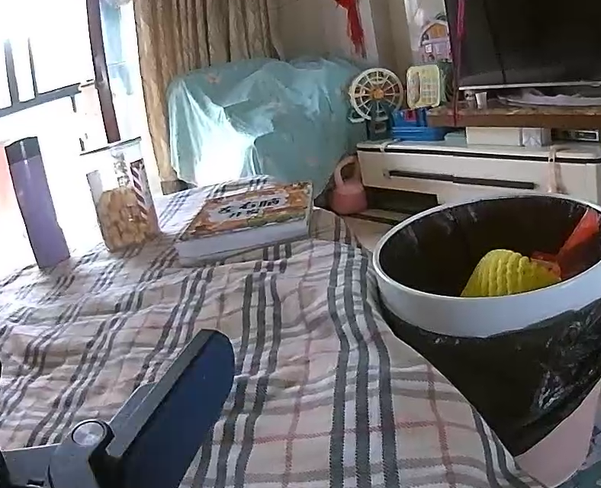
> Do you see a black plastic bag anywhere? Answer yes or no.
Yes.
